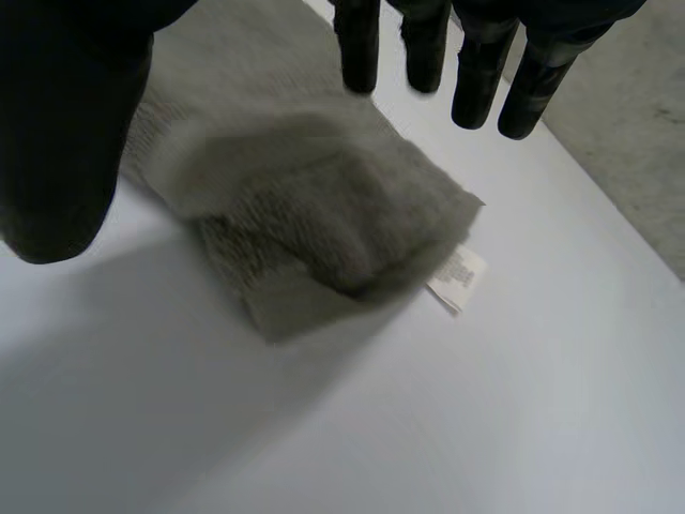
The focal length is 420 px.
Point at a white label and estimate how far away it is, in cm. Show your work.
Pixel: (459, 278)
Opposite edges: (443, 265), (472, 290)
Apparent size = sqrt((472 - 443)^2 + (290 - 265)^2) = 38 px
Physical size: about 3.0 cm
Distance = focal length * physical size / apparent size = 420 * 3.0 / 38 = 33.2 cm
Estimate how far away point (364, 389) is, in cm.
23.3
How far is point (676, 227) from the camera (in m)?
0.54
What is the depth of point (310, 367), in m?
0.22
